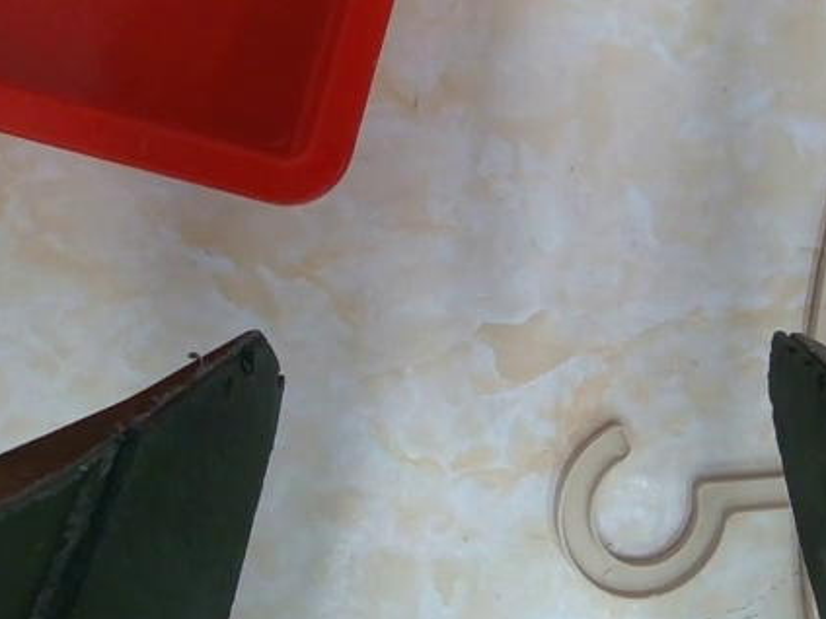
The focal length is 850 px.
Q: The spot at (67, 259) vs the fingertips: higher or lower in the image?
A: Higher
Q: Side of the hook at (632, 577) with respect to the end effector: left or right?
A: Right
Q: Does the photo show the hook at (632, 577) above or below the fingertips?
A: Below
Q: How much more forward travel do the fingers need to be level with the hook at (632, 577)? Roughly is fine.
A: Approximately 4 cm
